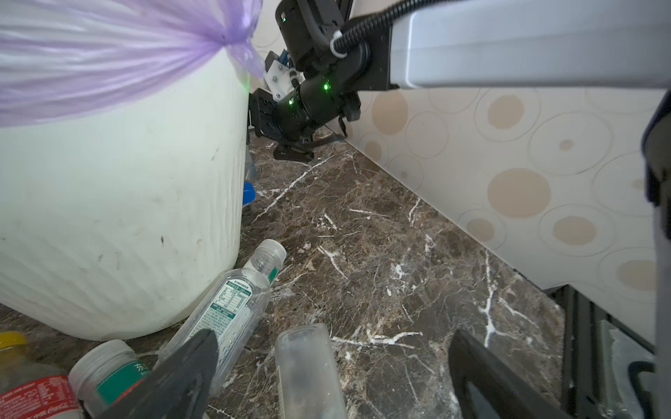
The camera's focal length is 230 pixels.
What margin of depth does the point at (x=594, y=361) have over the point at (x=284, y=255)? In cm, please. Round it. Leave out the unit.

5

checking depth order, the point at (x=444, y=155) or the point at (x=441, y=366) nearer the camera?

point at (x=441, y=366)

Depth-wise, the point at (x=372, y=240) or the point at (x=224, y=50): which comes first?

point at (x=224, y=50)

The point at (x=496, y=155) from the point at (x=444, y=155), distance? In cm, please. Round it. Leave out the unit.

10

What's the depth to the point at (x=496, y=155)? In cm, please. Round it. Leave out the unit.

49

